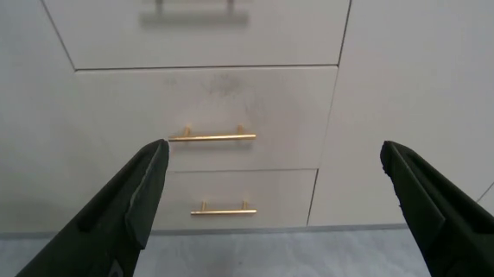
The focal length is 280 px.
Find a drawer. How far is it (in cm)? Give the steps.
Location: (204, 33)
Endpoints: (60, 34), (342, 34)
Size in pixels = 342 - 60 = 282 px
True size ≈ 37.2 cm
Depth = focal length · true size / size in pixels = 280 · 37.2 / 282 = 36.9 cm
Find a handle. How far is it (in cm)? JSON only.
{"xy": [238, 211], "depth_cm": 60.2}
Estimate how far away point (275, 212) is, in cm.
64.5
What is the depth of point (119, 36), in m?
0.366
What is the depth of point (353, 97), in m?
0.442
